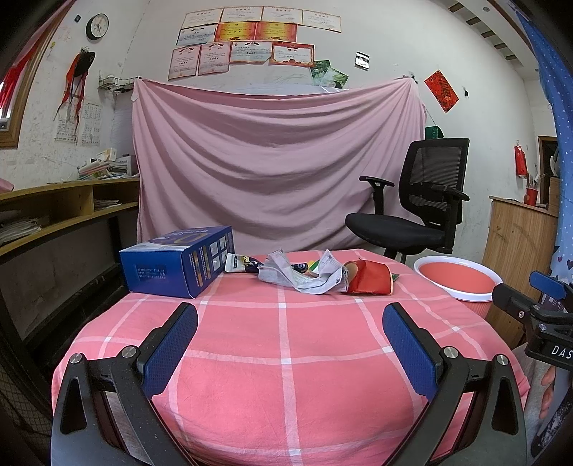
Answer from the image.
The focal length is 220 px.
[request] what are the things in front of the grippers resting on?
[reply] they're on a table covered with a pink cloth with pale checked lines.
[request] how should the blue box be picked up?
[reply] grip it by opposite sides
[request] what depth is the crumpled grey-white paper at (304,279) at
In inches, please.
[reply] Around 13.6 inches
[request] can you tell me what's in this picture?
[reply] a robot's black grippers reach in over a pink checked tablecloth with a blue box and some crumpled items on it, with a black office chair and a pink curtain behind.
[request] Need to know the nearer one: the blue box at (177,263) or the pink checked table at (286,358).
[reply] The pink checked table
[request] ok so the spot at (300,149) and the wrapper tube at (241,264), which one is further away from the camera in this shot
[reply] The spot at (300,149)
